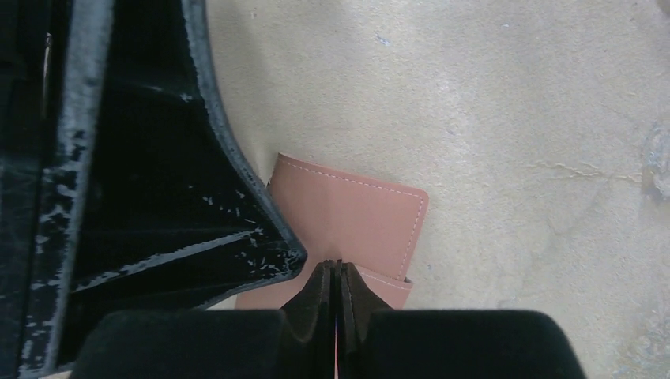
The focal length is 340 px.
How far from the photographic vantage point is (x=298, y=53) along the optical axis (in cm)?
16.1

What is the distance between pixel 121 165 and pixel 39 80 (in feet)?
0.075

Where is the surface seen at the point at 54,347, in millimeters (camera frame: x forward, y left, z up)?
(68, 57, -31)

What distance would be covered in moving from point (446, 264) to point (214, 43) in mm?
161

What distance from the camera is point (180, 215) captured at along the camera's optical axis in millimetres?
85

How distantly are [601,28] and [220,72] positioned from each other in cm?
18.5

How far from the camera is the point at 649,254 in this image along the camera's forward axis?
0.617 feet

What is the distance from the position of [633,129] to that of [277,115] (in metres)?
0.181

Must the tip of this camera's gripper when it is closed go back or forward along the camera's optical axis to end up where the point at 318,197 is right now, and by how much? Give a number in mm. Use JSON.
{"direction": "forward", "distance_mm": 24}

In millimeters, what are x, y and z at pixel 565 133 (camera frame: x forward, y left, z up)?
(173, -115, 30)

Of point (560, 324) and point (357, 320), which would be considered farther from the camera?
point (560, 324)

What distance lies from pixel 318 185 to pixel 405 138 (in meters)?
0.049

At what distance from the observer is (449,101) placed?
0.552ft

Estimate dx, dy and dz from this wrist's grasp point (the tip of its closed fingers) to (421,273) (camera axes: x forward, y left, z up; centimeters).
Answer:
(3.9, -4.6, -0.7)

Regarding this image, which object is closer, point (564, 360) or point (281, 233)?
point (564, 360)

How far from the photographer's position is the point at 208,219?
0.092m

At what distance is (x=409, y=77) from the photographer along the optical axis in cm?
16.5

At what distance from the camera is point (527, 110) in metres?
0.170

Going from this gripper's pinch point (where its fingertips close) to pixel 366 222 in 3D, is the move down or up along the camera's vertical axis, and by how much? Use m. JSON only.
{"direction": "up", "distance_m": 0.022}

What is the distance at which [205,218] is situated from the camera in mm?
91

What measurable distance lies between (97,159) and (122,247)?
2.1 centimetres

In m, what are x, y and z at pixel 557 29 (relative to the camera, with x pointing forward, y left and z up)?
(0.164, -0.105, 0.079)

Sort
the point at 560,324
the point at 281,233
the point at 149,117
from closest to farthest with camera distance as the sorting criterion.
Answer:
the point at 149,117 < the point at 281,233 < the point at 560,324

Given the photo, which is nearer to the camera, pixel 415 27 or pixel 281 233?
pixel 281 233

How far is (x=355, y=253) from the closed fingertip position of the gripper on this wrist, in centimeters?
2.8

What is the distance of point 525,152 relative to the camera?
174 millimetres

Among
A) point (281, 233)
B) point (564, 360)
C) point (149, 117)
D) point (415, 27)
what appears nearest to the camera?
point (564, 360)
